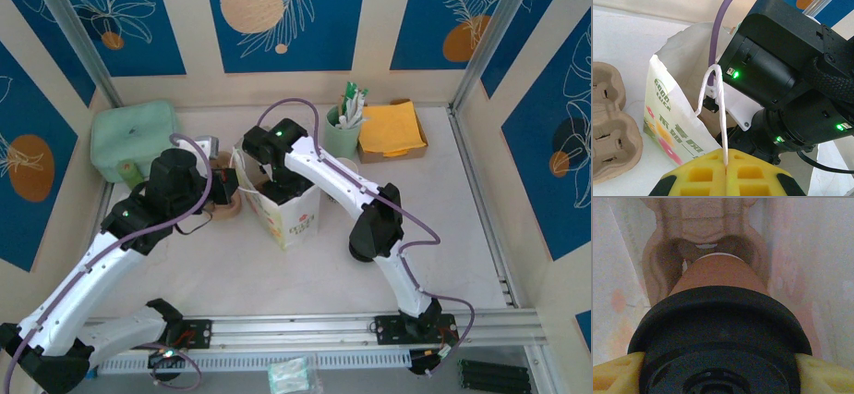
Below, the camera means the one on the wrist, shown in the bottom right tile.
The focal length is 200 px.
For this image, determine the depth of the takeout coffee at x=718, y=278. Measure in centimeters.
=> 10.5 cm.
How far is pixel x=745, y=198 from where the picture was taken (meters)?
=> 0.154 m.
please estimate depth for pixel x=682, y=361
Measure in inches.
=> 2.8 in.
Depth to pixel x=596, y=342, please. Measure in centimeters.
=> 25.7 cm.
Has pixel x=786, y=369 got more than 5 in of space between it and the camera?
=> Nope.
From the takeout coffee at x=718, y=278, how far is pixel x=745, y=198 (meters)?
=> 0.083 m.
